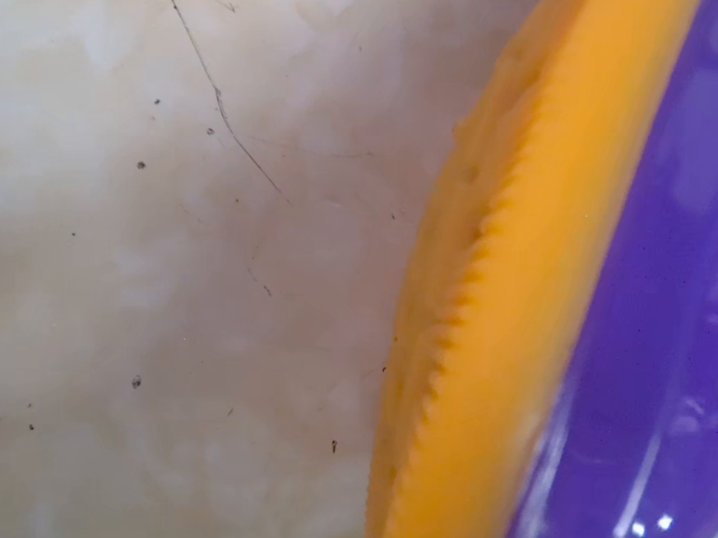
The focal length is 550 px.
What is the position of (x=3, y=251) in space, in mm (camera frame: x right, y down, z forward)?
(-81, -3, 131)

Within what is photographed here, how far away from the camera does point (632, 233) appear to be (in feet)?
0.191

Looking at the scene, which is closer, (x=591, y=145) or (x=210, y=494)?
(x=591, y=145)

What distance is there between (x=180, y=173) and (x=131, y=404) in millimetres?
52

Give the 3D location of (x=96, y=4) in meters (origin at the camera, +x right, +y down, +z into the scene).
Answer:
(-0.061, -0.057, 0.139)

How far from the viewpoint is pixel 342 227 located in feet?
0.449

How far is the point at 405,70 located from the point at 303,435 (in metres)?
0.088

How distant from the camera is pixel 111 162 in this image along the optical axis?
0.443 ft

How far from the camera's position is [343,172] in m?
0.138

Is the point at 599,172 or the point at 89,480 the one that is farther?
the point at 89,480

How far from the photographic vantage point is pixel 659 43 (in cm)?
5.9

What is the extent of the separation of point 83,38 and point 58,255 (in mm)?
48

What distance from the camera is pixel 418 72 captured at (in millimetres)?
142

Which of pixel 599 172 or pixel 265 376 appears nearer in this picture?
pixel 599 172

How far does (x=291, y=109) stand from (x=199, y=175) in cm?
2.7

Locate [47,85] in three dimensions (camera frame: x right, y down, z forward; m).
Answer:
(-0.072, -0.039, 0.136)

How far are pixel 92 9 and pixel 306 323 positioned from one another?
0.085 metres

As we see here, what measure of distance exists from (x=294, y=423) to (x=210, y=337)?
2.8cm

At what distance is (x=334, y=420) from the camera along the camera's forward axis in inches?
5.17

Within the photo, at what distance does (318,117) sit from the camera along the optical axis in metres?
0.139

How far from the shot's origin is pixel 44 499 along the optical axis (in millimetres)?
125
